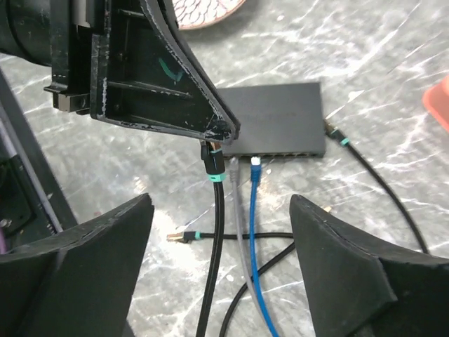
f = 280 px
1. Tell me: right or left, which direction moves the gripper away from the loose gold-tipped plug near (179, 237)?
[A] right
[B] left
A
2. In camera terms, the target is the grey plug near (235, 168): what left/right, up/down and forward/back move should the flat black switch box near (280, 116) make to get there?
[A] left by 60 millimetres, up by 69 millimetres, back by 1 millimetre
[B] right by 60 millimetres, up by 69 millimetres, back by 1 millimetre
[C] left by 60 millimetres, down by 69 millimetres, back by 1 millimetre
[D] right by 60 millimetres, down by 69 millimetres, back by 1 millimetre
C
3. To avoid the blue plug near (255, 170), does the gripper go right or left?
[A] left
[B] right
A
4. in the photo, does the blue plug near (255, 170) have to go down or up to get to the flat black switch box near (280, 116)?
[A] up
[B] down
A
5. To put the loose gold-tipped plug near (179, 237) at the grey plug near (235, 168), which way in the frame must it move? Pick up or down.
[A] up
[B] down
A
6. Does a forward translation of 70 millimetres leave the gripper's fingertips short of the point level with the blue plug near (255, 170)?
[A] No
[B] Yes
B
